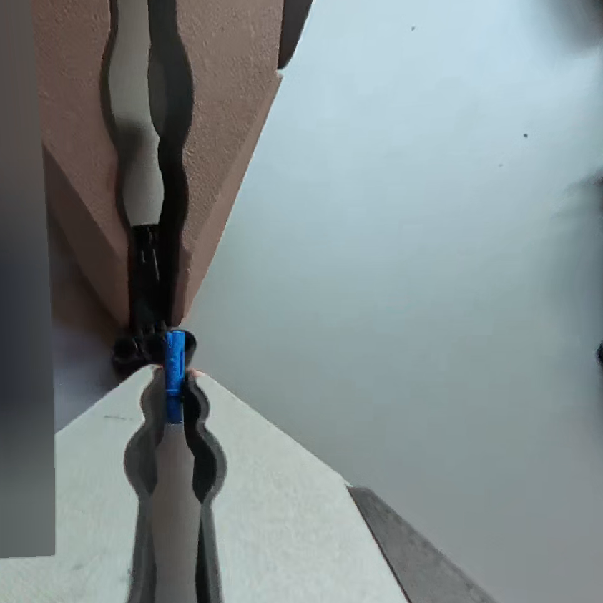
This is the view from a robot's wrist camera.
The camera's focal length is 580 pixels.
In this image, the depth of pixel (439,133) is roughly 0.215m.
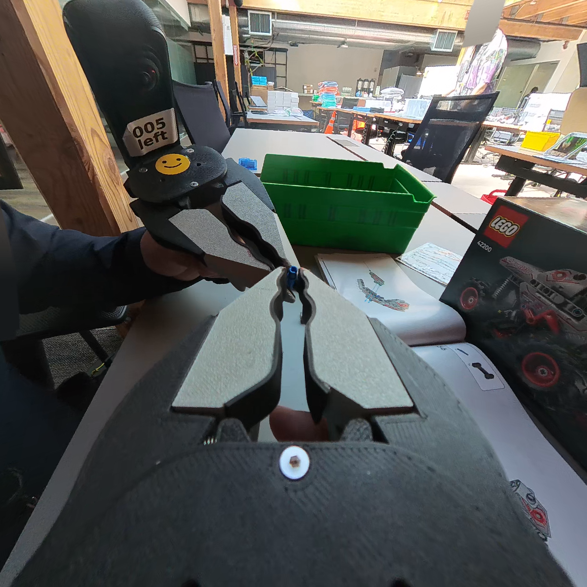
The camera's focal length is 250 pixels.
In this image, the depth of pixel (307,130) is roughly 2.875m.
